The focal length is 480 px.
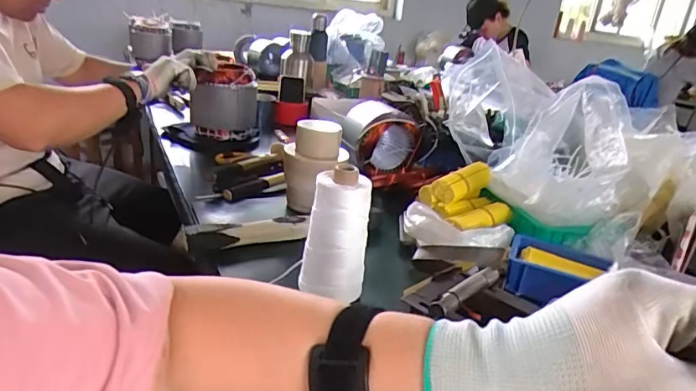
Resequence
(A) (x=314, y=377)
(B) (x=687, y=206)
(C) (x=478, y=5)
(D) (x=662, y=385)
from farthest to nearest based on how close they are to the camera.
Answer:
(C) (x=478, y=5) → (B) (x=687, y=206) → (A) (x=314, y=377) → (D) (x=662, y=385)

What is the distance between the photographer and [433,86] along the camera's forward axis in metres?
1.483

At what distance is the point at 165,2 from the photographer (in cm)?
248.8

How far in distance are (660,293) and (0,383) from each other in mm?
296

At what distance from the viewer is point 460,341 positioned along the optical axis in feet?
0.843

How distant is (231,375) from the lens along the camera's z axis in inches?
11.45

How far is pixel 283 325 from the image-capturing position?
29.5 cm

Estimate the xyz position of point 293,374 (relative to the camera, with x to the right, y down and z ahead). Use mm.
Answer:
(-32, 105, 284)

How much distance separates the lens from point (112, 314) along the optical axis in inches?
10.33

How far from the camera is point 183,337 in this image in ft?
1.001

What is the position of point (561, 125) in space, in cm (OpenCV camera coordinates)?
(36.6, -12.0, 83.0)

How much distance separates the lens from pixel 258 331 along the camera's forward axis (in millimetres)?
294

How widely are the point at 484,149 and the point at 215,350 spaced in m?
0.785

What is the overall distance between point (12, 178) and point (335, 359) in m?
0.993

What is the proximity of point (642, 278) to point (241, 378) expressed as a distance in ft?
0.735

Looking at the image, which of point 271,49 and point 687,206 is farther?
point 271,49

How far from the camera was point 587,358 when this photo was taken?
22.3 centimetres

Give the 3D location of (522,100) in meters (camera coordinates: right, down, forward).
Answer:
(0.349, -0.190, 0.966)

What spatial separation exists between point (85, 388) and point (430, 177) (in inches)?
29.81

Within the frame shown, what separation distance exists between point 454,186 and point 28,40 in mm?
1026

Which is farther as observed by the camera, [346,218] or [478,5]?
[478,5]

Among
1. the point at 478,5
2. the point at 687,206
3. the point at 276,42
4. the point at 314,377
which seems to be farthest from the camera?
the point at 478,5

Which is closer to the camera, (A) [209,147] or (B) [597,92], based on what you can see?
(B) [597,92]
